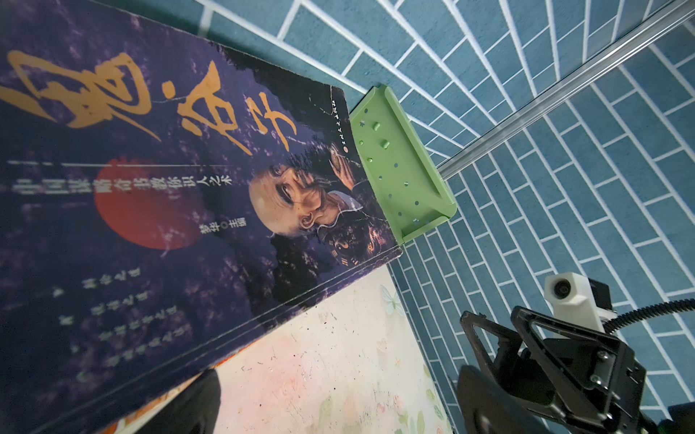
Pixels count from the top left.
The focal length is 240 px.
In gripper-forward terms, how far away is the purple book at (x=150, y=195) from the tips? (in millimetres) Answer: 33
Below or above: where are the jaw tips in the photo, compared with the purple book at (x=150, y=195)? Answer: Below
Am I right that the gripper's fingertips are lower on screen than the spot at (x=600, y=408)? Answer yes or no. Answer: No
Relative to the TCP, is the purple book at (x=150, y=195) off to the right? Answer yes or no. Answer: No
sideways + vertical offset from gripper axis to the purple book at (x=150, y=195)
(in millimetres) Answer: left by 78, up by 56
